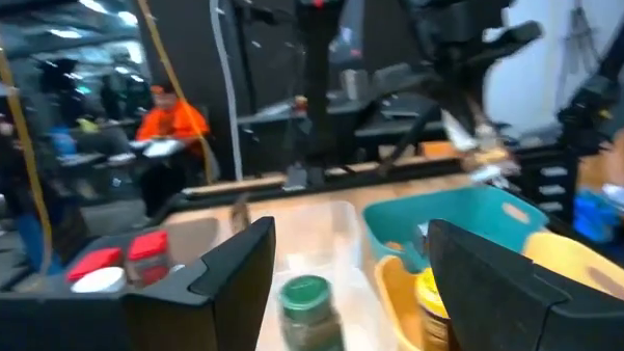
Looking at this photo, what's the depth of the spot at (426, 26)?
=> 36.3 centimeters.
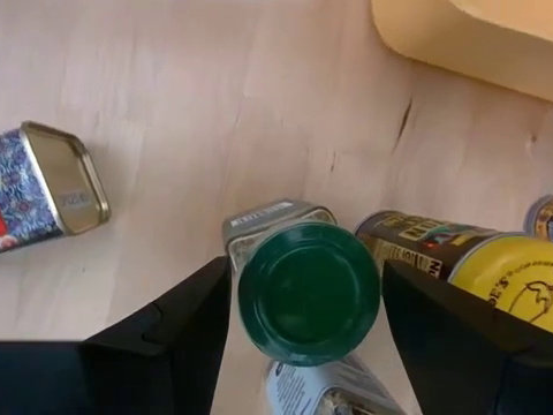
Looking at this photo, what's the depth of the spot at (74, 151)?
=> 18.3 centimeters.
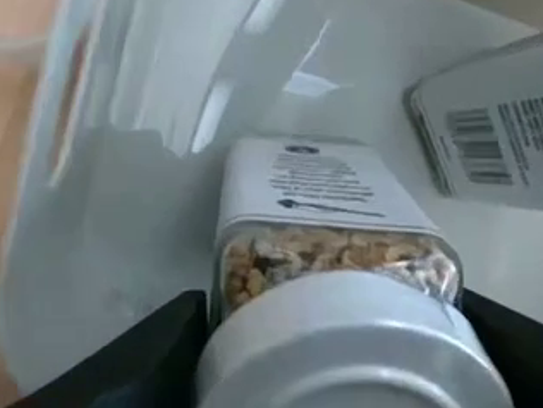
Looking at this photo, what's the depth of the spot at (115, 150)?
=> 18.0 centimeters.
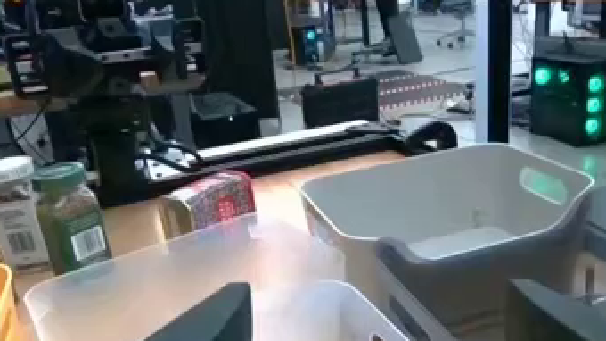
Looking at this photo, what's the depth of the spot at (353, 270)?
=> 38.5 centimeters.
